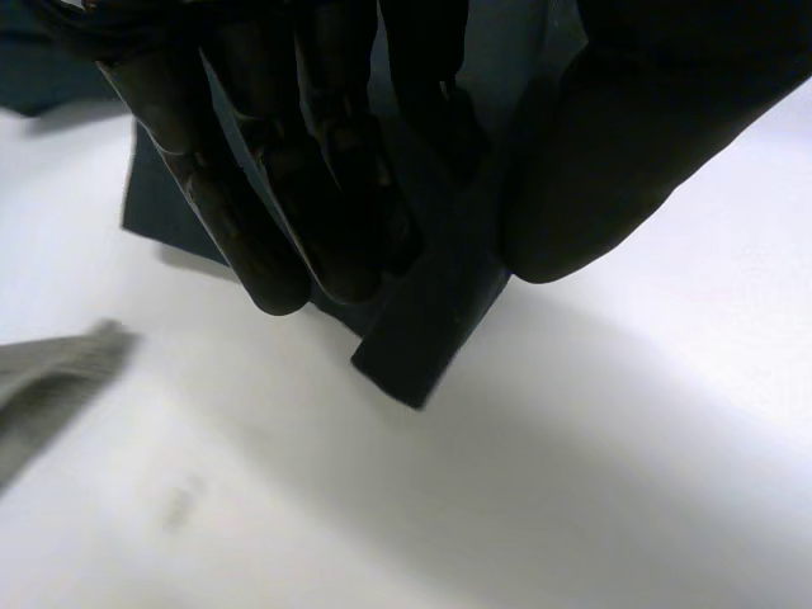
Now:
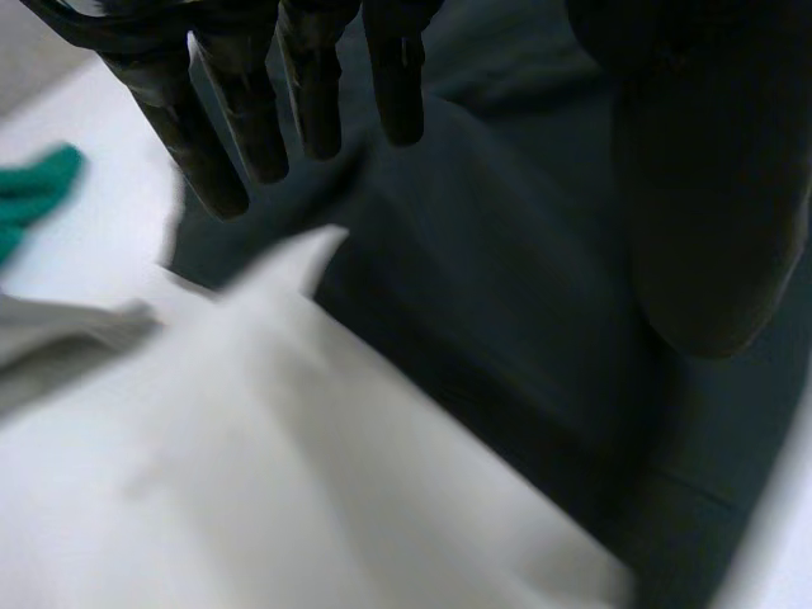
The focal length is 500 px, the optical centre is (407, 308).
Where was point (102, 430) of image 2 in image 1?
[116, 468]
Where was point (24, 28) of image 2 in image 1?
out of view
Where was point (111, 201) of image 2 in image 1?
[32, 212]
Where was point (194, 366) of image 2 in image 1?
[190, 372]
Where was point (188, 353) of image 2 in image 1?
[179, 360]
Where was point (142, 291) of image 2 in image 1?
[104, 304]
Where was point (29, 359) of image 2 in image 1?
[8, 416]
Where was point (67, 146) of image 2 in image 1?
out of view
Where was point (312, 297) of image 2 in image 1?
hidden
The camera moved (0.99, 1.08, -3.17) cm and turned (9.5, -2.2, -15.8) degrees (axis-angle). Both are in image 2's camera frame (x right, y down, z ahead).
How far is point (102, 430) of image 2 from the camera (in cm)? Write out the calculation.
Same point in image 1: (116, 468)
Lens distortion: small
With the camera's turn undone = (116, 468) rotated by (-9.5, 2.2, 15.8) degrees = (81, 471)
Disparity in y = 471 − 430 = 41 px
Pixels from centre = 471 − 308 = 163 px
Depth = (focal length × move down − pixels from centre × move ahead) ÷ disparity = (500 × 1.08 − 163 × (-3.17)) ÷ 41 = (540 − (-516.71)) ÷ 41 = 1056.71 ÷ 41 = 25.8 cm
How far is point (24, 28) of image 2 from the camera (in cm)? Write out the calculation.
Same point in image 1: out of view, so can't triangulate
Estimated depth ≈ 56.3 cm
